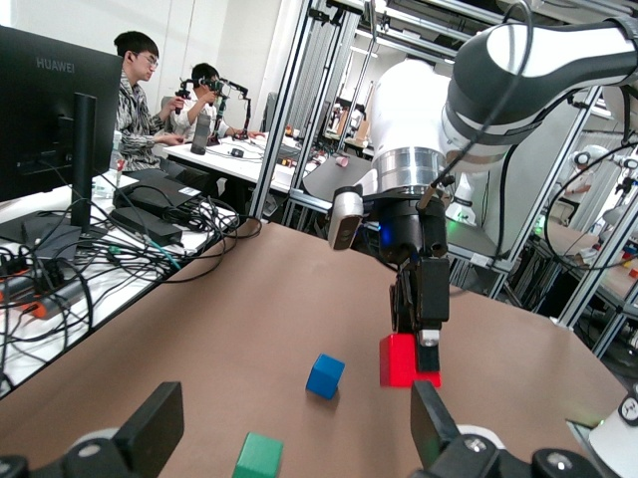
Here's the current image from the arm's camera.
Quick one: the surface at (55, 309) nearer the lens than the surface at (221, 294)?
yes
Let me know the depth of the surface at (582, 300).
Roughly 1.36 meters from the viewpoint.
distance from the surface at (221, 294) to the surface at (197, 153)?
Just about 1.40 meters.
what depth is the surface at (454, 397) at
0.78 meters.
